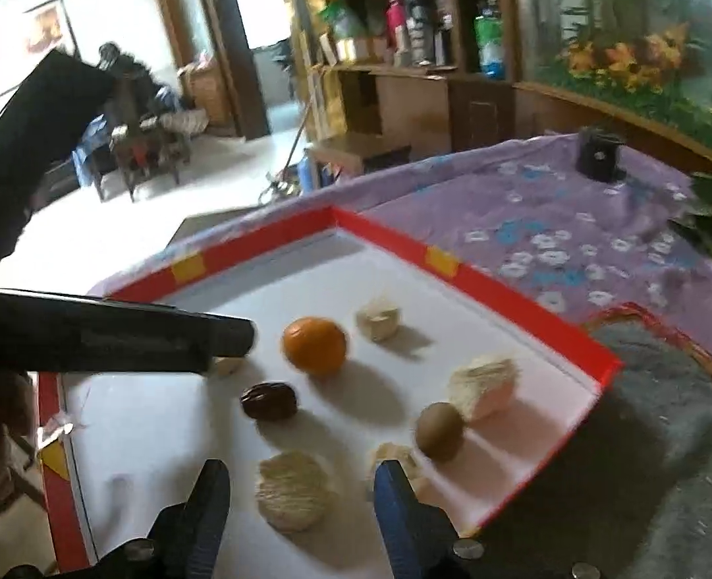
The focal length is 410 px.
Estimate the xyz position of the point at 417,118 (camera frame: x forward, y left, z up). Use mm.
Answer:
(1584, -270, 719)

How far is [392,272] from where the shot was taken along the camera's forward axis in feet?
0.98

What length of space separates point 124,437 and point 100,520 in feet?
0.17

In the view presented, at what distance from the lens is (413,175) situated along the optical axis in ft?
1.47

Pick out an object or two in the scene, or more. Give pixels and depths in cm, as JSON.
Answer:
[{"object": "desk", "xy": [556, 217], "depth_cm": 37.5}, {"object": "brown kiwi", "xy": [440, 432], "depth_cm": 15.9}]

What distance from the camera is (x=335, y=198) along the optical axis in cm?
41.1

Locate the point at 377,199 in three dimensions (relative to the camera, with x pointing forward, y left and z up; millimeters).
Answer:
(416, -24, 94)

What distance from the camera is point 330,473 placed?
16.2 centimetres

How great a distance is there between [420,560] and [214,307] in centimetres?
24.1

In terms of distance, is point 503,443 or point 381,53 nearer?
point 503,443

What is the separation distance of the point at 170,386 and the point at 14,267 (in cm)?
318.6

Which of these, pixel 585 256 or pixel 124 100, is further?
pixel 124 100

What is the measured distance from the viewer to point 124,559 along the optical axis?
5.4 cm

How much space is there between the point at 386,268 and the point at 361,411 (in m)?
0.14

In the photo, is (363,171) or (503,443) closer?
(503,443)

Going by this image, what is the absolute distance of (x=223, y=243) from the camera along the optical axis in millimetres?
303

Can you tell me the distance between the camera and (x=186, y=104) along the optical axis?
3.77 m

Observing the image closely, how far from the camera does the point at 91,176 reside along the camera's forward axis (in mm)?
2907
